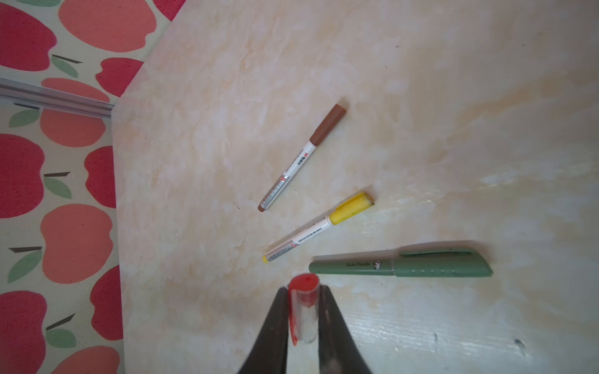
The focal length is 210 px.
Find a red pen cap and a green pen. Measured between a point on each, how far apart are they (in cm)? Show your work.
Red pen cap: at (304, 285), depth ≈ 8.5 cm
Green pen: at (456, 261), depth ≈ 13.9 cm
Gap in the image plane ≈ 10.2 cm
Depth gap = 13.9 - 8.5 = 5.4 cm
Distance = √(gap in the image plane² + depth gap²) = √(10.2² + 5.4²) = 11.5 cm
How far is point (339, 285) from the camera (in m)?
0.198
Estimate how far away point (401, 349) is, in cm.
16.7
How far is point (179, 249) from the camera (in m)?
0.373
